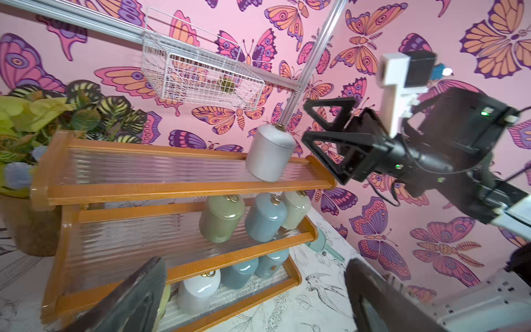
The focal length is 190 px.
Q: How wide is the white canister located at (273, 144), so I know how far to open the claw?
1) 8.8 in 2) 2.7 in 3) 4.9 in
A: 2
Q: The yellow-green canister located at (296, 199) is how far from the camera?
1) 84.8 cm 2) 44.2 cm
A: 2
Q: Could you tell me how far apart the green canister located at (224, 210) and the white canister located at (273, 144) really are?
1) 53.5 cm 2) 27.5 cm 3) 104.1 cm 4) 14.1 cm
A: 4
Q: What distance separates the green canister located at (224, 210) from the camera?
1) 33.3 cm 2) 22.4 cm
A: 1
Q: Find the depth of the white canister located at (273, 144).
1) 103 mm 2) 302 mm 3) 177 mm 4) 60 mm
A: 2
